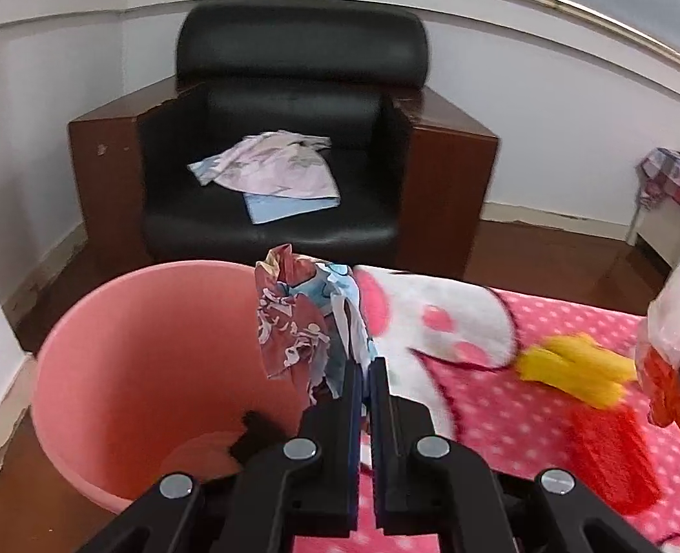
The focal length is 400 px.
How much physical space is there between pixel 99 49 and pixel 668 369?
63.95 inches

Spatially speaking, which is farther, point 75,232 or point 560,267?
point 560,267

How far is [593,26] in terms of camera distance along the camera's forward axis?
3.487 feet

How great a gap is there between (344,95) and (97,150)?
2.380ft

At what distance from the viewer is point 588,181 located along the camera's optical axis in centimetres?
150.3

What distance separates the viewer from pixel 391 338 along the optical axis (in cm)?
32.3

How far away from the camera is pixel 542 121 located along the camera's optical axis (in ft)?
4.472

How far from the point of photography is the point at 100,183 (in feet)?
2.431

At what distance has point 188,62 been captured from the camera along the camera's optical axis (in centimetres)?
106.0

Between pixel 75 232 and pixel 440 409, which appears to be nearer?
pixel 440 409

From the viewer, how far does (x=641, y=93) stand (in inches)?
48.07

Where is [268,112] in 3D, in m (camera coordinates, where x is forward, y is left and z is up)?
(1.100, 0.218, 0.485)

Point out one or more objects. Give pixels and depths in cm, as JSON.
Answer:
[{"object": "printed wrapper", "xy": [298, 330], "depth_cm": 14.1}]

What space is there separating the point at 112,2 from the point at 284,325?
5.121 feet

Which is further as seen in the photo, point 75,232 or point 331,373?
point 75,232

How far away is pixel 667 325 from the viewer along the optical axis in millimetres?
107

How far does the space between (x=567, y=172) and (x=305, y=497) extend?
70.84 inches

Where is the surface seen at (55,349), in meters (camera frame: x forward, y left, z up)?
(0.238, 0.214, -0.054)
